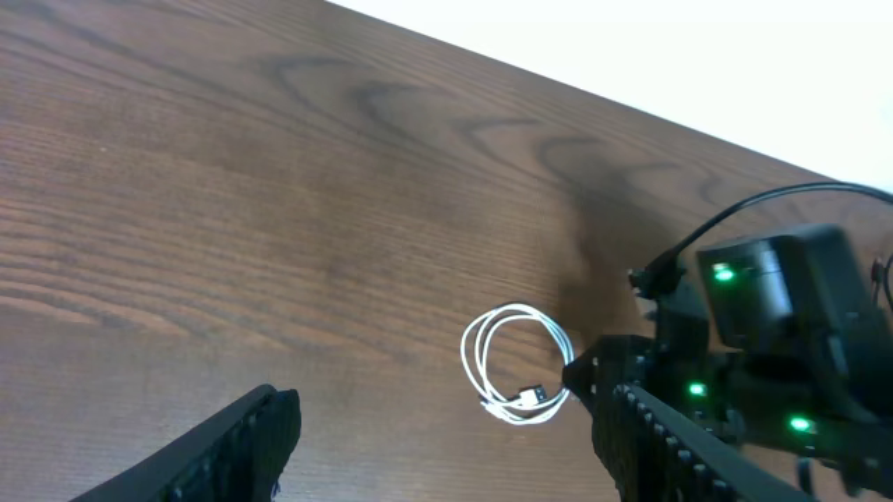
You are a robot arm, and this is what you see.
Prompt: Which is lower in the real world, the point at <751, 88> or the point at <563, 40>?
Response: the point at <563, 40>

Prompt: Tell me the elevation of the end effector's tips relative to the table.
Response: approx. 11.9 in

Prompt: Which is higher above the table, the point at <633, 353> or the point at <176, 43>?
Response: the point at <633, 353>

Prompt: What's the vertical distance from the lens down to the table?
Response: approx. 15.7 in

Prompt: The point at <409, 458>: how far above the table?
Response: approx. 0.0 in

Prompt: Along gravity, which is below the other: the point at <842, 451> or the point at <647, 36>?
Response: the point at <647, 36>

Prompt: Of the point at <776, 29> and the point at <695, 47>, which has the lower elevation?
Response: the point at <695, 47>

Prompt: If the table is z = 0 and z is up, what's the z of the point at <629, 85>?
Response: approx. 1.2 in

